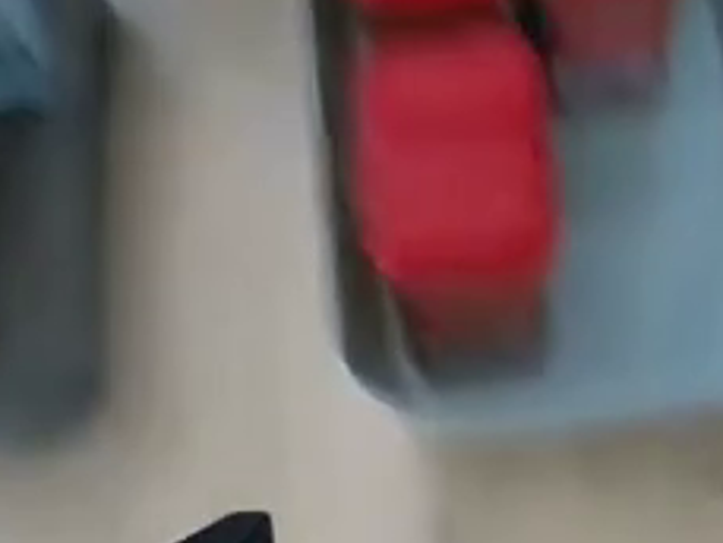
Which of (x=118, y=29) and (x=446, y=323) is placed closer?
(x=446, y=323)

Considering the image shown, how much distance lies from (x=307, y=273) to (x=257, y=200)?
0.106ft

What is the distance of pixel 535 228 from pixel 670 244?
103 mm

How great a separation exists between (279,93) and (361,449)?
13.1 cm

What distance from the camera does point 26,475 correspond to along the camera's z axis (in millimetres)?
335

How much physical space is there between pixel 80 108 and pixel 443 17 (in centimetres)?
13.5

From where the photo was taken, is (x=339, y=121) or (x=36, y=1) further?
(x=36, y=1)

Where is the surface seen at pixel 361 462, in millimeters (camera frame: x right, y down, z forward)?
(1, 60, 320)

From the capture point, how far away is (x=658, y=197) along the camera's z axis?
1.095 ft

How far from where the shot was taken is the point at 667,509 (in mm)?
299

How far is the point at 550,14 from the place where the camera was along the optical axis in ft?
0.935

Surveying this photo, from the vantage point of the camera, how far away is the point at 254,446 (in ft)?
1.073

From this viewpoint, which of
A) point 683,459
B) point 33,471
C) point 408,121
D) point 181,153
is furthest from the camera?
point 181,153

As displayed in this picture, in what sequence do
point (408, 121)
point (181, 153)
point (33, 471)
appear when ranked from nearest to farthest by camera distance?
point (408, 121), point (33, 471), point (181, 153)

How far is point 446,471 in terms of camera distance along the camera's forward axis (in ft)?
1.031

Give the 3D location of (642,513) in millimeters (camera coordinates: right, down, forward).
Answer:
(86, 74, 300)

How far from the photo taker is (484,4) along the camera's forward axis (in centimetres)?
27.6

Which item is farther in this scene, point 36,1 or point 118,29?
point 118,29

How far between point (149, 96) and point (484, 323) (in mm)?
171

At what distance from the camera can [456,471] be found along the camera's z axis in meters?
0.314

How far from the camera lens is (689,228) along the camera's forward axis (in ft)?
1.076

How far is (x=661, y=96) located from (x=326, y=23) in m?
0.127

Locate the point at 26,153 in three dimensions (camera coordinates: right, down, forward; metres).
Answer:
(-0.115, -0.040, 0.376)
